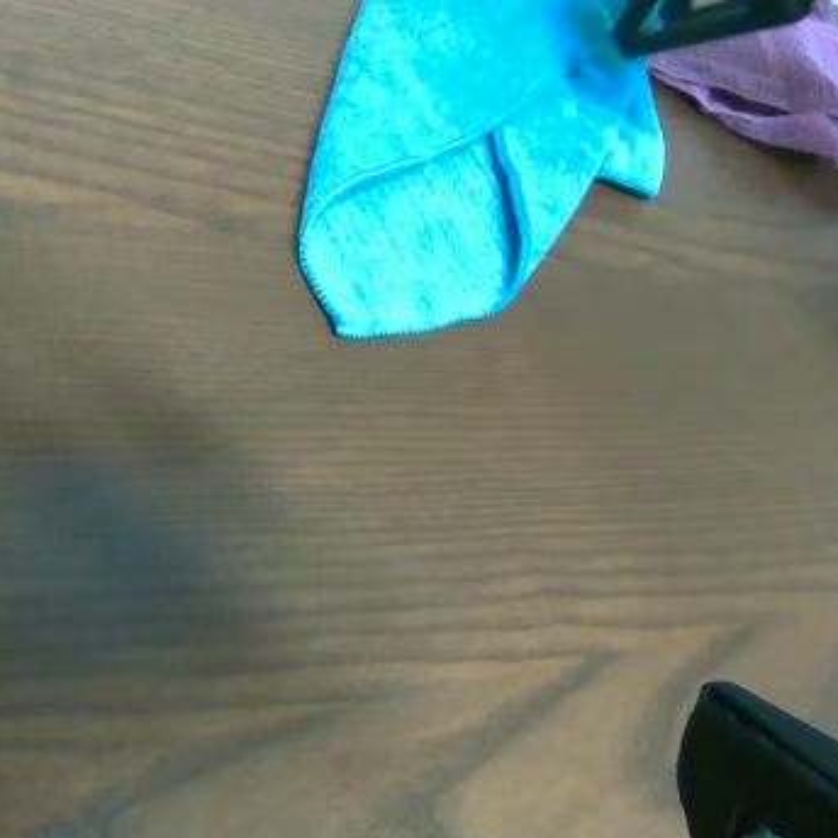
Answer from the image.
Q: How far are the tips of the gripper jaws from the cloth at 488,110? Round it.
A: Around 37 cm, I'd say.
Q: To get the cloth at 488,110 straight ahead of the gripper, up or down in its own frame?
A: You'd move up.
